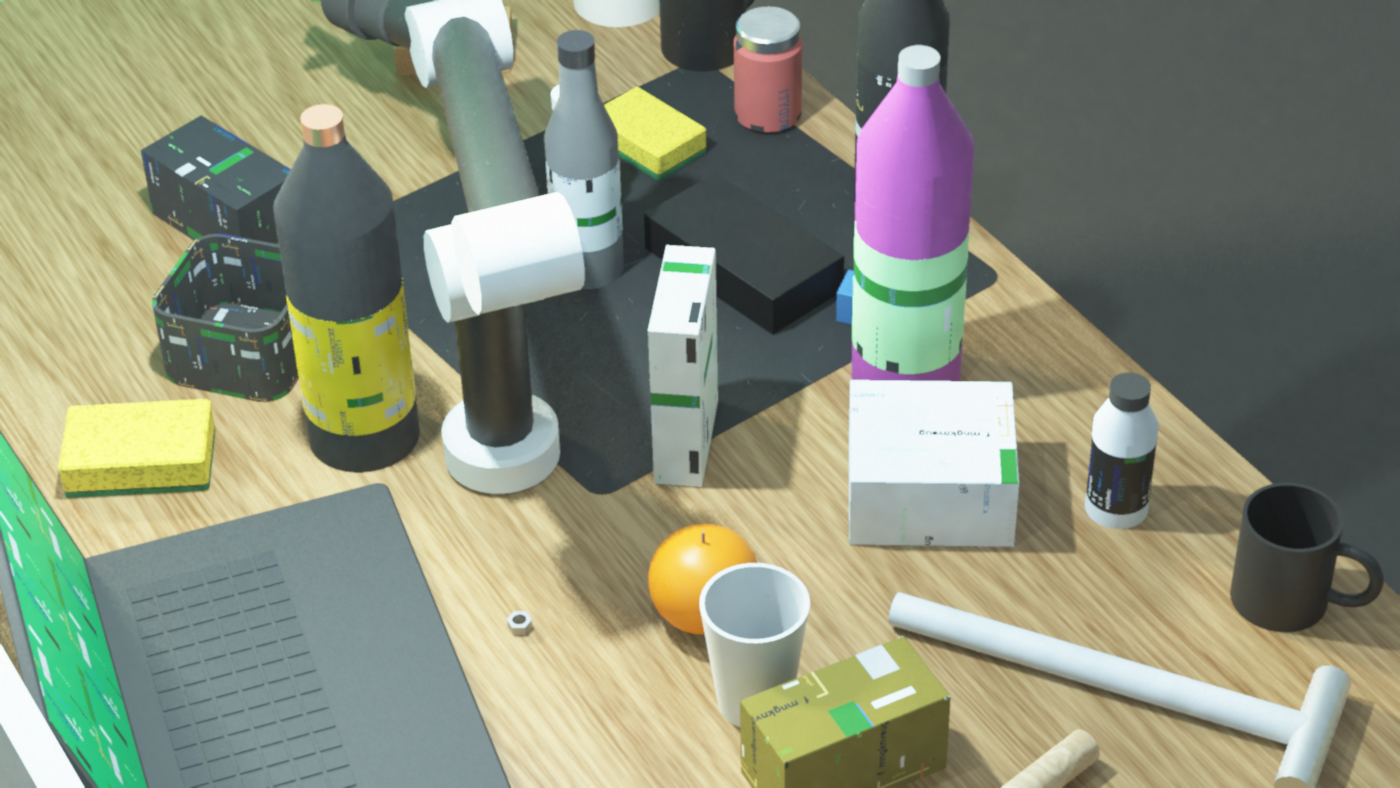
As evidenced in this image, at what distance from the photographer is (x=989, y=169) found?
354.8 centimetres

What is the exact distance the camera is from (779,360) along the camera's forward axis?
224.3 cm

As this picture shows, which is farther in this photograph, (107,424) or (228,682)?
(107,424)

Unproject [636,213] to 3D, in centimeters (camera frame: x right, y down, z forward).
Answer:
(-5.5, -15.7, 239.0)

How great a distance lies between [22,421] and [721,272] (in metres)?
0.58

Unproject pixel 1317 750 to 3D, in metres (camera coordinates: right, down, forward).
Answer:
(0.425, 0.245, 1.894)

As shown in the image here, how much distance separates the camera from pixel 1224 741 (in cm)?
193.3

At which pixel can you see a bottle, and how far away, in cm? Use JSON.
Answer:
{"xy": [1122, 454], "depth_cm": 204.1}

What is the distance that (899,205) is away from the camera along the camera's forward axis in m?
2.06

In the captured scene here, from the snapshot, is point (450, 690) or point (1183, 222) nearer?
point (450, 690)

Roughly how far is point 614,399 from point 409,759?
16.04 inches

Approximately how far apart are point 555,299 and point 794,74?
12.48 inches

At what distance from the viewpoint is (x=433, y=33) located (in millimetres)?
2293

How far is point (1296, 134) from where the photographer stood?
3592mm

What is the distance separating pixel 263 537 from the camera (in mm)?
2085

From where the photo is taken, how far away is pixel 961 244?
2104mm

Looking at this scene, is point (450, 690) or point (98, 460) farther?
point (98, 460)

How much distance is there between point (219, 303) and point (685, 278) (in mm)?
453
